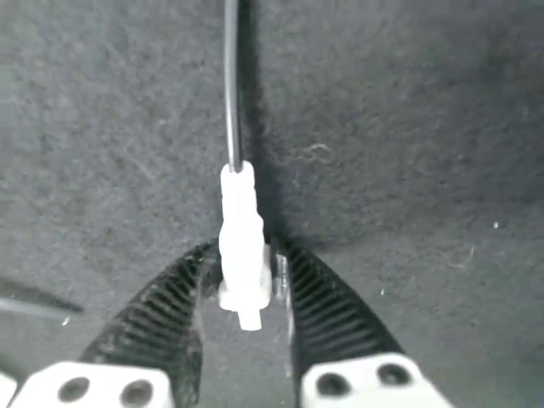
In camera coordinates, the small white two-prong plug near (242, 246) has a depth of 103 millimetres.
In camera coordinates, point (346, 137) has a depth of 94 millimetres.
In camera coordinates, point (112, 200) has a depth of 112 millimetres.
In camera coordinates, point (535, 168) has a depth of 96 millimetres.
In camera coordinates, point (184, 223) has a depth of 116 millimetres.
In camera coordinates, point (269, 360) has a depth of 163 millimetres.
